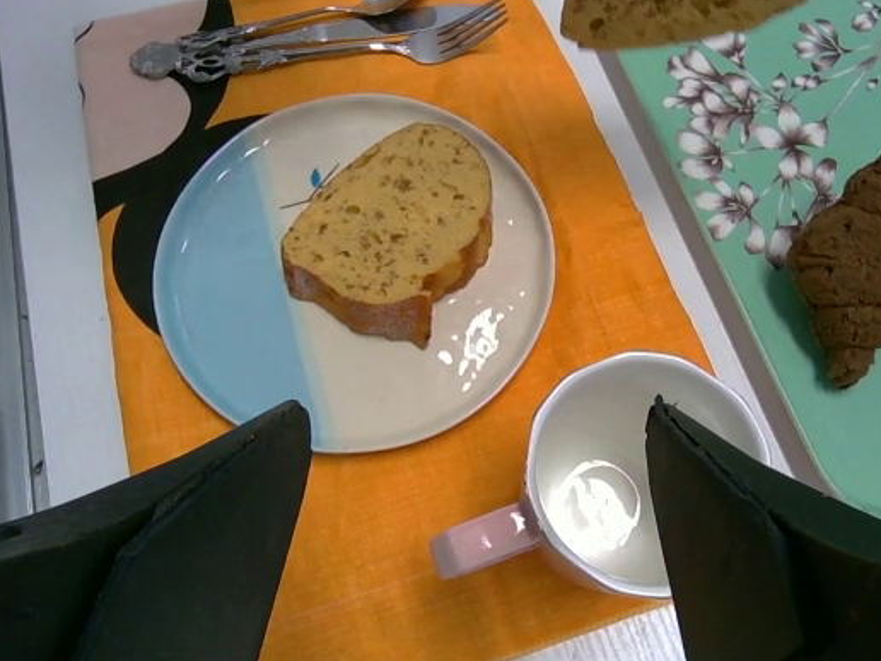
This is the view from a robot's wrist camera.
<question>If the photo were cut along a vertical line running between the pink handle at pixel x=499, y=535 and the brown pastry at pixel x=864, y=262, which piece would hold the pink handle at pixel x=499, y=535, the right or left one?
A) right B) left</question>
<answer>B</answer>
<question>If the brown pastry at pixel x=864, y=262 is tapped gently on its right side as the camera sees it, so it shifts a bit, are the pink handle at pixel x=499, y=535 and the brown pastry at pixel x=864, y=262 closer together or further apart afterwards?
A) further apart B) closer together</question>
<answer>B</answer>
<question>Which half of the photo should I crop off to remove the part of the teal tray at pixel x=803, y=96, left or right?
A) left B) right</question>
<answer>B</answer>
